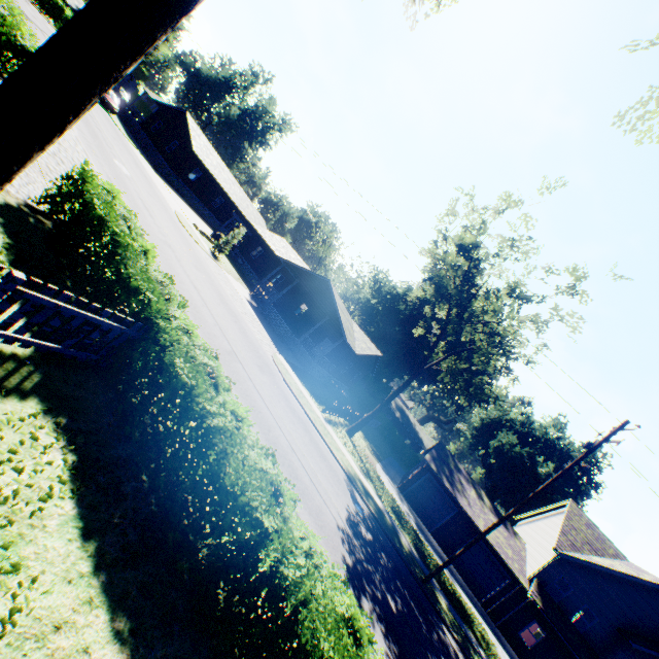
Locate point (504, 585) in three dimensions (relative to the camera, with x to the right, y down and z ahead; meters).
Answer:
(13.00, 19.06, 24.55)

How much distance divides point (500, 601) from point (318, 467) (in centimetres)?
2181

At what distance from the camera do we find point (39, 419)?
4699mm

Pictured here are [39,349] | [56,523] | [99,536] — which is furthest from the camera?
[39,349]

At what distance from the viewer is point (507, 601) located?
79.5 feet

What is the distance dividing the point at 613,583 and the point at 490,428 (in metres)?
40.3

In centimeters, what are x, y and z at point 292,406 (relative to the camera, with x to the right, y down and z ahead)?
(-192, 402, 1728)

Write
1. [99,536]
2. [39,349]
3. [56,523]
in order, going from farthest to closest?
[39,349]
[99,536]
[56,523]

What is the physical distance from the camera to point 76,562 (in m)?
3.91

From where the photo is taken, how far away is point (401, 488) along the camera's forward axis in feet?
92.7

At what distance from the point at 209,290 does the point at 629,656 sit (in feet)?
114

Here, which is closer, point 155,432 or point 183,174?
point 155,432

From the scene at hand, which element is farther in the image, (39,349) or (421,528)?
(421,528)

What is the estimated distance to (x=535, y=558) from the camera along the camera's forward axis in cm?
2570

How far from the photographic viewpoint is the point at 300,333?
1387 inches

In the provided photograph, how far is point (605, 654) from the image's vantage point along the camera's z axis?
21984 mm

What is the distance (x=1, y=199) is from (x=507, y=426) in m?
68.7

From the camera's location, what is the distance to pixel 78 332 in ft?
18.5

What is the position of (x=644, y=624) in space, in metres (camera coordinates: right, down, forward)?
(21.09, 19.78, 22.09)

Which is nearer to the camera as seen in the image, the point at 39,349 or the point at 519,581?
the point at 39,349

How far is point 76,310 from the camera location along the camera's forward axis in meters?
5.25

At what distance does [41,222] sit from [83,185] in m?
1.49

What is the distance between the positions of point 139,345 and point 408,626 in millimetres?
12156
